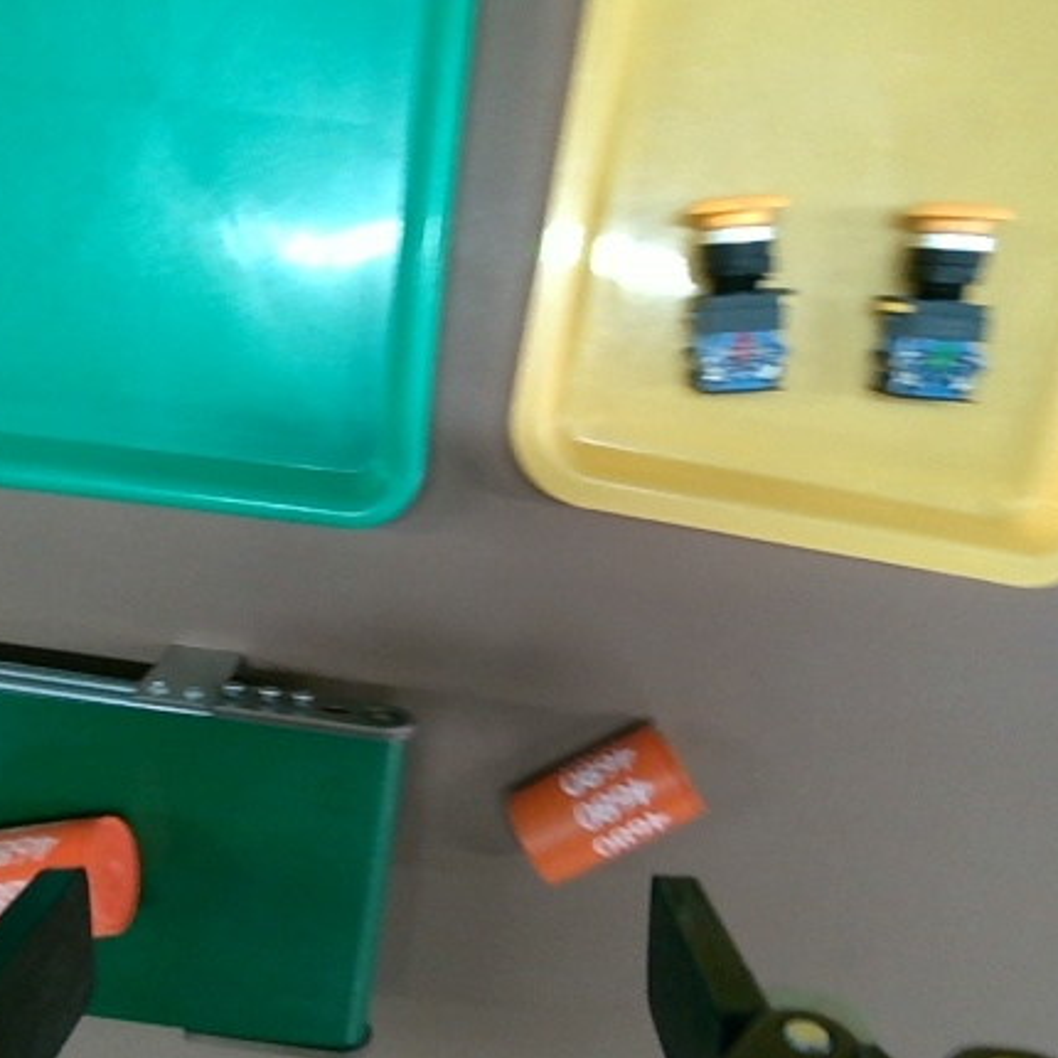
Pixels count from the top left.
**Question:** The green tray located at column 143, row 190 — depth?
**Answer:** 40.7 centimetres

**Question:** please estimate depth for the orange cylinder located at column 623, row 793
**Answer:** 42.6 centimetres

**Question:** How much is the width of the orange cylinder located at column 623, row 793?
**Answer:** 4.7 centimetres

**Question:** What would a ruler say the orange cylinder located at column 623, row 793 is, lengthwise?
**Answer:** 8.1 centimetres

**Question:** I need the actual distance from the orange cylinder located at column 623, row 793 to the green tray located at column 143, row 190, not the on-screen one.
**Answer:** 33.7 centimetres

